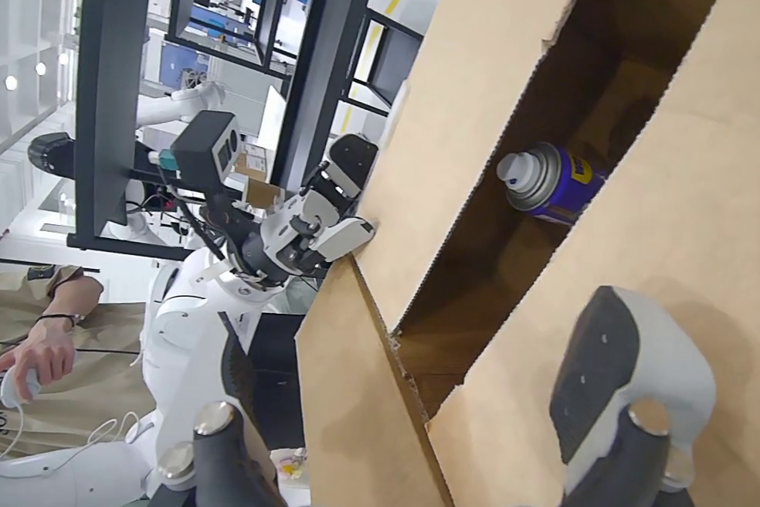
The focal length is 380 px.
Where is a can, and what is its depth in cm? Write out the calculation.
Pixel: (548, 182)
Endpoints: (530, 215), (563, 149)
Apparent size = sqrt((563 - 530)^2 + (215 - 149)^2) = 74 px
True size ≈ 4.4 cm
Depth = focal length * true size / apparent size = 380 * 4.4 / 74 = 22.6 cm
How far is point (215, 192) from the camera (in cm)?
30.0
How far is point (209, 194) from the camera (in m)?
0.30
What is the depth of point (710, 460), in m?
0.09
